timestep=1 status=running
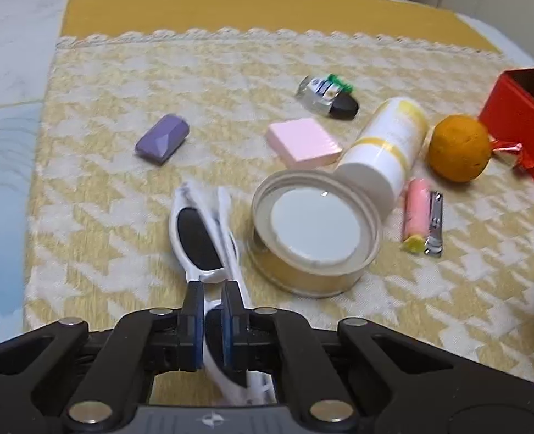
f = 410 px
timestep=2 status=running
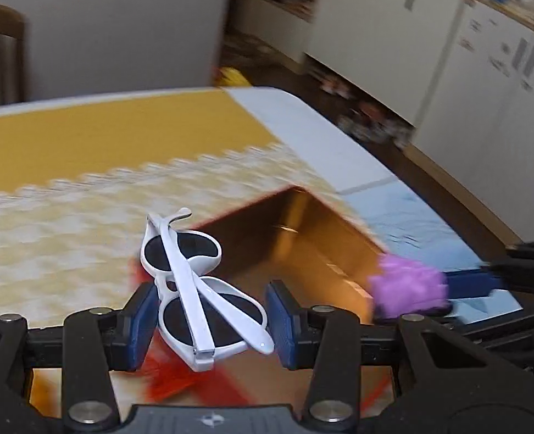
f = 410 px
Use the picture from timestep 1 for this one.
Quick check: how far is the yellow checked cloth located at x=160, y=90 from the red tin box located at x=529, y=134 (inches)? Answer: 13.9 inches
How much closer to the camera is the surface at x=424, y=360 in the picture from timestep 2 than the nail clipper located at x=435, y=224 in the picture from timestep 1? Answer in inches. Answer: 7.6 inches
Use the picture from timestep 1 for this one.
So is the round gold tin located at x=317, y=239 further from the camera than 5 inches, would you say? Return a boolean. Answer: true
